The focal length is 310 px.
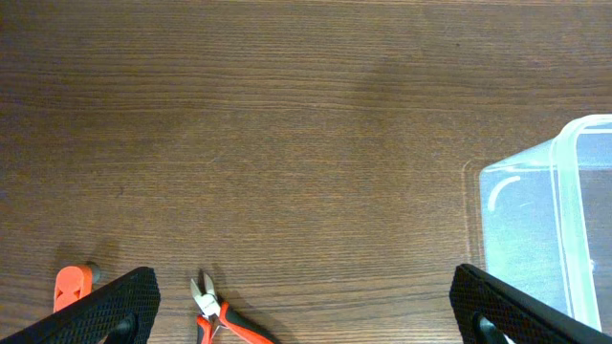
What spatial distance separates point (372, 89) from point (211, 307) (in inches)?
8.59

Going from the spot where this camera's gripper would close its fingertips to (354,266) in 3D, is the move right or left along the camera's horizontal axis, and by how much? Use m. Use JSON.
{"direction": "right", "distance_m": 0.037}

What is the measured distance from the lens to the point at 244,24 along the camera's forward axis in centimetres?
27.7

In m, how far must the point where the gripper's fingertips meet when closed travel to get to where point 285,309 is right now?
0.159

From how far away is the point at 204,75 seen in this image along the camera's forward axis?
26.7cm

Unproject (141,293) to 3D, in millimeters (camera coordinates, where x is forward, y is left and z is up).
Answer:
(86, 47, -34)

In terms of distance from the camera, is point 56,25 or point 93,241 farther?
point 56,25

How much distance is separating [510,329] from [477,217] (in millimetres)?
206

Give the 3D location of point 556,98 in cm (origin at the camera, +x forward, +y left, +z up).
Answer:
(27.4, -22.1, 6.6)

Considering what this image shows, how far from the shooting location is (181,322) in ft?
0.763

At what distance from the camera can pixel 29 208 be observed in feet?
0.798

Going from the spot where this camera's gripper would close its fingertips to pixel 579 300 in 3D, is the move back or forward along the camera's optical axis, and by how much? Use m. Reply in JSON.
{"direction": "forward", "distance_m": 0.052}

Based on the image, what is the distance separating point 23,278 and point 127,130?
136mm

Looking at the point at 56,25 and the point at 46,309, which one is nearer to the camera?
the point at 46,309

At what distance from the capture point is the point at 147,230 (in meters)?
0.243

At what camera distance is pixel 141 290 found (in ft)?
0.283

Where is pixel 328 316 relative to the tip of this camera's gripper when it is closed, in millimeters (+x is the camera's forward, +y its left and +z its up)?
(141, -17, -76)

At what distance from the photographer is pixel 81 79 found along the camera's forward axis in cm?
26.3

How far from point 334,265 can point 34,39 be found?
32.0 centimetres

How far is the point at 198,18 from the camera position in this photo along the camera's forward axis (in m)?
0.276

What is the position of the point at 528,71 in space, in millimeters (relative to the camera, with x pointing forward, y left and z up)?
(278, -199, 92)

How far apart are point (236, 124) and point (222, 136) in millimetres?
15

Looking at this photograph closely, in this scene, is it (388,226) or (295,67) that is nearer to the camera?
(388,226)

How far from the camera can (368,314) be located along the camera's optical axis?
238mm

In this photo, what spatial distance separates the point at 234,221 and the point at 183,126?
9.1cm
